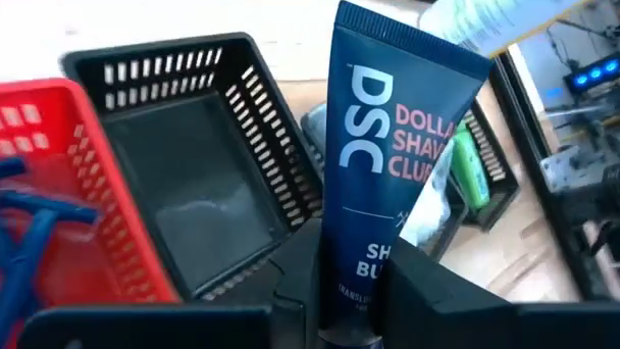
Query: Would you say the dark blue shave tube @ [386, 173] lies more than 4.3 centimetres from where the camera is? Write 1 for yes and 0 for no.
Result: 1
Query: Would you say the surface at [405, 166] lies more than 12 centimetres from where the camera is? Write 1 for yes and 0 for no.
Result: 0
Query: Would you say the surface at [242, 147] lies more than 10 centimetres from where the camera is? Write 1 for yes and 0 for no.
Result: 1
Query: Would you say the surface at [14, 25] lies more than 10 centimetres from where the camera is? Write 1 for yes and 0 for no.
Result: 1
Query: Would you say the surface at [423, 13] lies more than 20 centimetres from where the camera is? Write 1 for yes and 0 for no.
Result: 1
Query: Would you say the surface at [557, 42] lies more than 700 centimetres from where the camera is? Write 1 for yes and 0 for no.
Result: 0
Query: Say whether the surface at [161, 158] is located less than 28 centimetres from the camera that shot this. Write 1 for yes and 0 for no.
Result: 1
